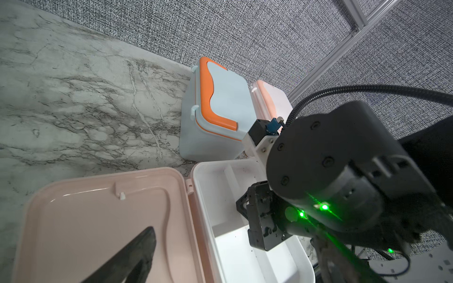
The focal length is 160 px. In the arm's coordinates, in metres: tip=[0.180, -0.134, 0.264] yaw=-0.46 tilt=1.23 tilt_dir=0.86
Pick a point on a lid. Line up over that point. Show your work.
Lid: at (225, 116)
Going straight down, the gripper lands at: (163, 257)
Gap right in the picture: about 0.054 m
Gap up in the picture: about 0.223 m
Picture right, in the arm's axes = (cos(yaw), sin(yaw)) = (cos(-0.46), sin(-0.46)) = (0.896, -0.444)
Picture up, in the arm's axes = (-sin(yaw), cos(yaw)) = (0.444, 0.896)
Move = gap right * picture right + gap up * picture up = 0.054 * (0.896, -0.444) + 0.223 * (0.444, 0.896) = (0.147, 0.176) m
Target = tip + move = (0.180, -0.134) + (0.147, 0.176) = (0.327, 0.042) m
Distance to move = sqrt(0.147^2 + 0.176^2) = 0.229 m
Lined up before the move (within 0.02 m)? 0.229 >= 0.02, so no
